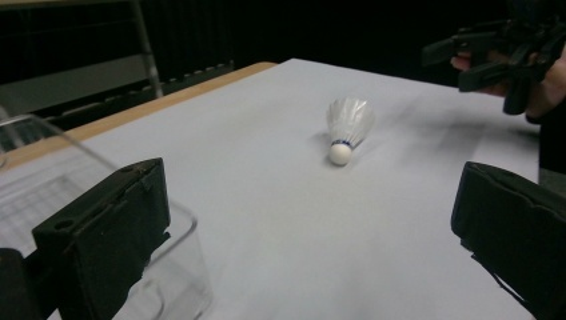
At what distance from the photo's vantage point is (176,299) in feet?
0.54

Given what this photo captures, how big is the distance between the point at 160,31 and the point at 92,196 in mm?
2215

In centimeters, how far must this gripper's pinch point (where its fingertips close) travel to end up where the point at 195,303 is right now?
12.9

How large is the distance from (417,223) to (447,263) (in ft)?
0.14

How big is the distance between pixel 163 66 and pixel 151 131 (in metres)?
1.89

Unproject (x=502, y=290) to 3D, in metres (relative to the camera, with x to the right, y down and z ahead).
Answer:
(0.159, 0.094, 0.207)

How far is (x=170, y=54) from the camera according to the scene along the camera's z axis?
81.29 inches

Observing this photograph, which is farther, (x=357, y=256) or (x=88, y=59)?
(x=88, y=59)

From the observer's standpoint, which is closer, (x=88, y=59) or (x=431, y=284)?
(x=431, y=284)

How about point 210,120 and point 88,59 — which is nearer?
point 210,120

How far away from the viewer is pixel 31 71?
4.584ft

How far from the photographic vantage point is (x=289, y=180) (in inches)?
12.38

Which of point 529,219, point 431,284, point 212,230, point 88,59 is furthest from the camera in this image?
point 88,59

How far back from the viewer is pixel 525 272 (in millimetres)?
62

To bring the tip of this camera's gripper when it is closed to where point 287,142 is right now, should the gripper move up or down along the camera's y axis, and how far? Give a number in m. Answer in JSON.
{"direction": "up", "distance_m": 0.030}

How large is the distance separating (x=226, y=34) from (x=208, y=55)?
0.788 feet

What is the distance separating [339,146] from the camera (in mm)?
329

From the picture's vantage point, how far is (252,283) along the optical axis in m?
0.21

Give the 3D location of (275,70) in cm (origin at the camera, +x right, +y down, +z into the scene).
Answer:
(-1.3, -20.1, 64.6)

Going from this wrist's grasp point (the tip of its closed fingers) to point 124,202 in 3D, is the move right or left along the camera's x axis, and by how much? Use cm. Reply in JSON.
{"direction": "left", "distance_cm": 5.0}

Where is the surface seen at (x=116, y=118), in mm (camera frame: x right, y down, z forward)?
(-278, -70, 485)

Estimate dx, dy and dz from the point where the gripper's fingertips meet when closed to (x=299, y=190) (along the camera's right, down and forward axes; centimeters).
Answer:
(0.8, 2.5, 18.9)

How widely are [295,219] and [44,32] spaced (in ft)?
5.70

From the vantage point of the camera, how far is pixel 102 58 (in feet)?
5.29

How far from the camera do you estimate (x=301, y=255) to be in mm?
232

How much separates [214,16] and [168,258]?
95.20 inches

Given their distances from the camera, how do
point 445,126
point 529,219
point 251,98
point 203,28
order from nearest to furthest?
point 529,219, point 445,126, point 251,98, point 203,28
